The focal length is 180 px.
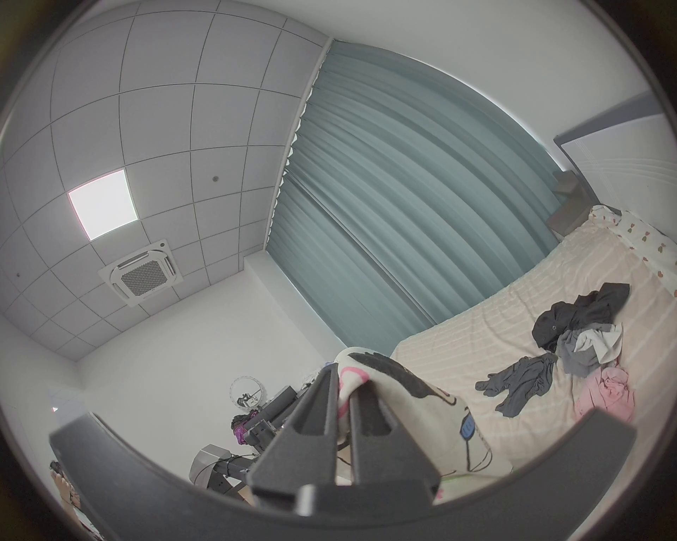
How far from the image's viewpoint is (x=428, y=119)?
1.035 m

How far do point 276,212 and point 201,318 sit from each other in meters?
2.160

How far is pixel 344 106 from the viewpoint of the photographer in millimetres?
1366

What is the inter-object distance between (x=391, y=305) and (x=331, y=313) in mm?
1143

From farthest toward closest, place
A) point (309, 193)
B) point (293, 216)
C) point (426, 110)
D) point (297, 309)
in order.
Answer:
1. point (297, 309)
2. point (293, 216)
3. point (309, 193)
4. point (426, 110)

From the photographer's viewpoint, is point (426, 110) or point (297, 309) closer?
point (426, 110)

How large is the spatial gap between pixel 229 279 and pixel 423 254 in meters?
3.215

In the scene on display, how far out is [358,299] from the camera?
232.1cm

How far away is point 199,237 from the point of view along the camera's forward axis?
201.3cm

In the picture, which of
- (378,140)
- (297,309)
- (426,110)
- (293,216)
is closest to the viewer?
(426,110)

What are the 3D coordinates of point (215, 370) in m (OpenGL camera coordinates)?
(-1.864, -1.517, -2.242)

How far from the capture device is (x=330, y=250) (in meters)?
2.283

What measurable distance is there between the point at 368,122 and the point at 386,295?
5.688ft

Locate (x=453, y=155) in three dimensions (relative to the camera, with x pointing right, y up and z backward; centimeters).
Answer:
(84.3, 83.8, -105.8)

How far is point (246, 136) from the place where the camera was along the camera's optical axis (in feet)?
4.940

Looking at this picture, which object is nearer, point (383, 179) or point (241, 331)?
point (383, 179)

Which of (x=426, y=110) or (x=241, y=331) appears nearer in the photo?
(x=426, y=110)

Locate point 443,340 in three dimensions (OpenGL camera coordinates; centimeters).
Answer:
(74.4, -49.0, -113.4)

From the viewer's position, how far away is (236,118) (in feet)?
4.132

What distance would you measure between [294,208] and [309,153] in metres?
0.769

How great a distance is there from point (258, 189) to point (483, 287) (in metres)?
2.761

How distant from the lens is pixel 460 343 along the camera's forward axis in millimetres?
932

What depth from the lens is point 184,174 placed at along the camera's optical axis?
1308mm
